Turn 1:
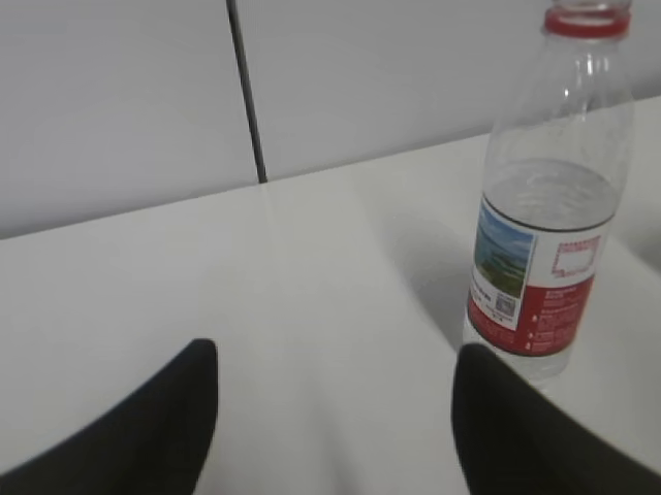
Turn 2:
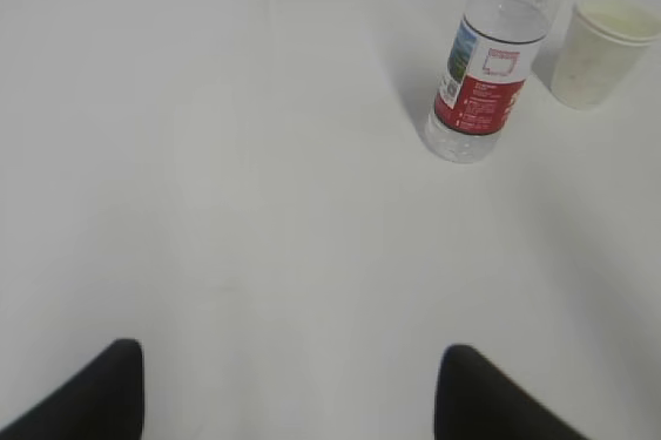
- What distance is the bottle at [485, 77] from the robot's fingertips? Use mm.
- about 363 mm
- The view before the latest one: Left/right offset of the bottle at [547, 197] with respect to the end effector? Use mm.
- 92 mm right
